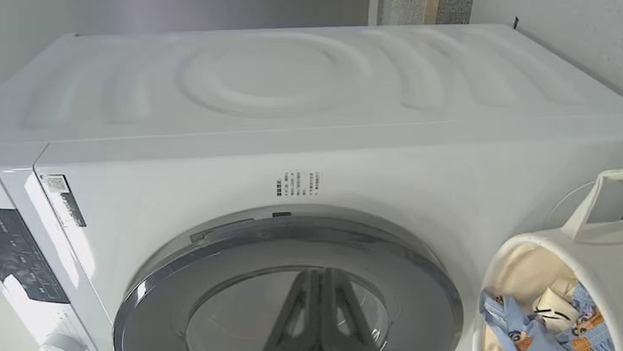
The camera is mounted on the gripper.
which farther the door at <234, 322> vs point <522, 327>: door at <234, 322>
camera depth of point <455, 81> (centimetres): 60
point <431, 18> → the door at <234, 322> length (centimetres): 79
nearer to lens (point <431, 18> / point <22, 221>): point <22, 221>
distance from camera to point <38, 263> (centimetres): 49
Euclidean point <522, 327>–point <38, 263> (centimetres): 59
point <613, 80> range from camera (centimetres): 59
